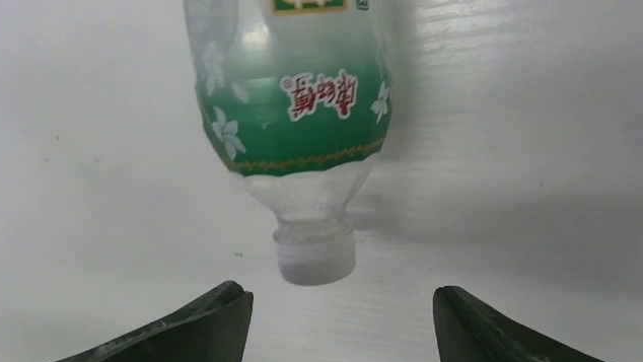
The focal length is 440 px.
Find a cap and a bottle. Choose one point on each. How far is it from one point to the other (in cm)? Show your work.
Cap: pixel (319, 263), depth ≈ 14.6 cm
Bottle: pixel (289, 55), depth ≈ 11.9 cm
Offset in the image plane ≈ 5.8 cm
Depth offset = 14.6 − 11.9 = 2.7 cm
Total distance = √(offset in the image plane² + depth offset²) = √(5.8² + 2.7²) = 6.4 cm
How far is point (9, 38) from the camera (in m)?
0.222
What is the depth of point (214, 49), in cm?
12.1
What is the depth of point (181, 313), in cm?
11.8
